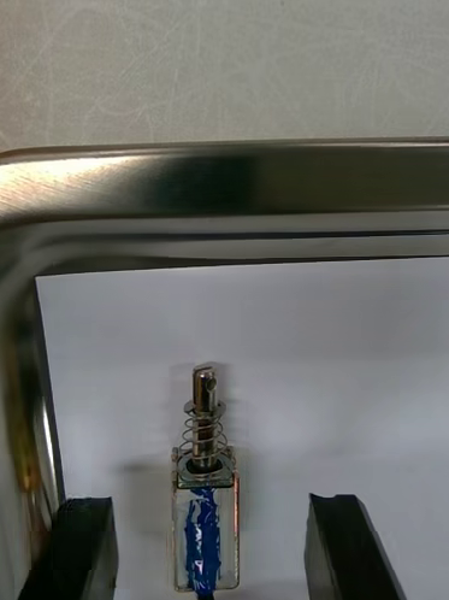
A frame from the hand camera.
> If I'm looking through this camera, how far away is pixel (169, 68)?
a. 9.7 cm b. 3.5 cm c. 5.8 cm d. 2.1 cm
a.
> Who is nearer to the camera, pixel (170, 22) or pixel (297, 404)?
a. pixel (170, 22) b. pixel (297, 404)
a.
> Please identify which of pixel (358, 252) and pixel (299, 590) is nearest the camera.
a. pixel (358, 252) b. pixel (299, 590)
a.
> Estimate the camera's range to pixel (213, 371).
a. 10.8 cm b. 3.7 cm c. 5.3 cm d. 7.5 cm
a.
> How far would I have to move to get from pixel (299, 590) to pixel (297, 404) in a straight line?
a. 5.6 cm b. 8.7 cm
a.
